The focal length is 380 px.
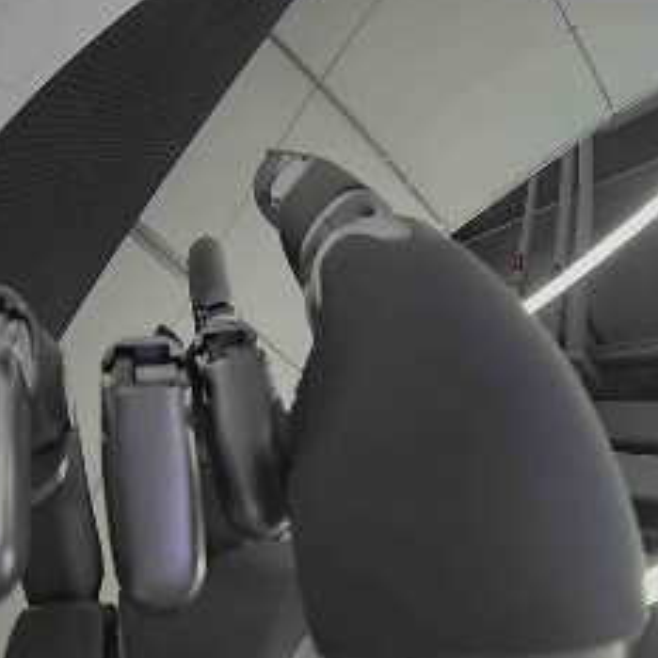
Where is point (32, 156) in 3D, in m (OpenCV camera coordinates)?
(-0.265, -0.123, 0.265)

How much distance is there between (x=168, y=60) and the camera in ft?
1.459

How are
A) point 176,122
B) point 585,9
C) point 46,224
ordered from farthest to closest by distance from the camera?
point 585,9 → point 176,122 → point 46,224

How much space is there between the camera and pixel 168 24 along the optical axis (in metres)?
0.371

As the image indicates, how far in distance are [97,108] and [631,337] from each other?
3.256m

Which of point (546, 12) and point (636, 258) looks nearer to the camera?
point (546, 12)

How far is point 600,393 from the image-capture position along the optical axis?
2165 millimetres

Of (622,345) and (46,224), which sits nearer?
(46,224)

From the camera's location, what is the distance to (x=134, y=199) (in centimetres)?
71.9

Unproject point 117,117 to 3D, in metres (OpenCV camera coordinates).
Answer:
(-0.264, -0.212, 0.403)

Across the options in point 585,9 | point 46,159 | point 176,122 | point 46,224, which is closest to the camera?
point 46,159

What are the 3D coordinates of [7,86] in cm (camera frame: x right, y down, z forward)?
(-21.3, -12.9, 17.7)

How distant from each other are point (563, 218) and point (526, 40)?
5.703ft

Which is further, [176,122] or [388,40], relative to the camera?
[388,40]

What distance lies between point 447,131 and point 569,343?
1.383 metres

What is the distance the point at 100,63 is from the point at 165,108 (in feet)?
0.980

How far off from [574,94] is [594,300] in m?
1.808

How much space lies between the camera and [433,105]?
147.2 cm

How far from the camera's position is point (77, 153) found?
13.94 inches

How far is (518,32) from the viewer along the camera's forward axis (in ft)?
4.091

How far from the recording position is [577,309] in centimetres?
216.1

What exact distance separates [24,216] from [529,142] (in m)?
1.737

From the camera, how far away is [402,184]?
1.652 m
